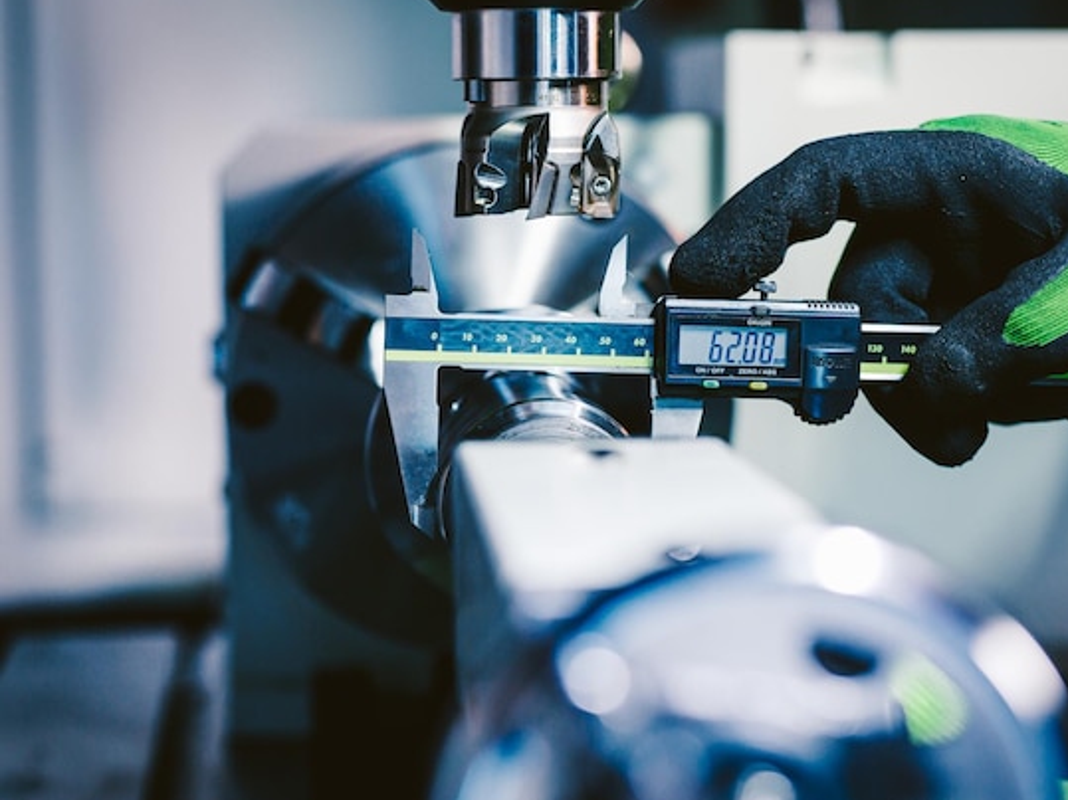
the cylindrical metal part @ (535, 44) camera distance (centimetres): 70.9
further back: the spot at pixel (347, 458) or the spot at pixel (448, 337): spot at pixel (347, 458)
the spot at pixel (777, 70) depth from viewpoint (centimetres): 87.7
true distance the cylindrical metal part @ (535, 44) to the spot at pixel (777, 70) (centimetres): 18.8
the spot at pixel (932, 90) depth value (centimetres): 88.8
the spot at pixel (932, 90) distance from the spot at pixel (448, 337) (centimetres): 25.0
